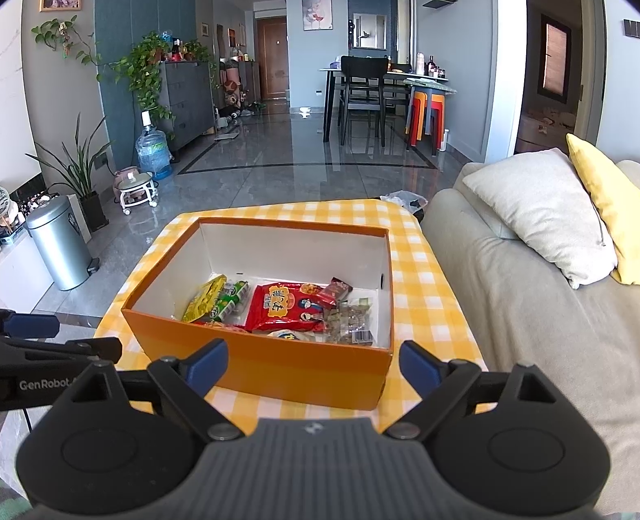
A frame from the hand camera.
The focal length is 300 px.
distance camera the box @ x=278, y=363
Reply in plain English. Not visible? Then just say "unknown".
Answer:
Around 11.2 inches.
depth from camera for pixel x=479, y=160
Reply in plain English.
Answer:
Roughly 83.4 inches from the viewpoint.
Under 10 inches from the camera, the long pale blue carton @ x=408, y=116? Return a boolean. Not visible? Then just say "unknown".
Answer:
unknown
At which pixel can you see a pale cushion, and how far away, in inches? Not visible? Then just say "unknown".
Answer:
x=539, y=212, 21.5 inches
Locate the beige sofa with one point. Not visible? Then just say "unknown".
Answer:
x=523, y=306
